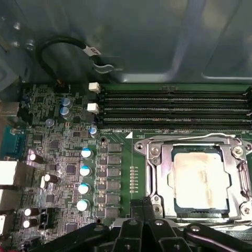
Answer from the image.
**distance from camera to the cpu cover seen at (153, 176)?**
It's about 16.8 centimeters away.

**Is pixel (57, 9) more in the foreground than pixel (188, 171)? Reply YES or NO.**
YES

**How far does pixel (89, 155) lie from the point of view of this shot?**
Looks like 17.1 centimeters.

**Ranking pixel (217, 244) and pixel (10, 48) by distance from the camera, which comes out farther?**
That's pixel (10, 48).

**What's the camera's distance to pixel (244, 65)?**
17.6 centimeters, roughly.

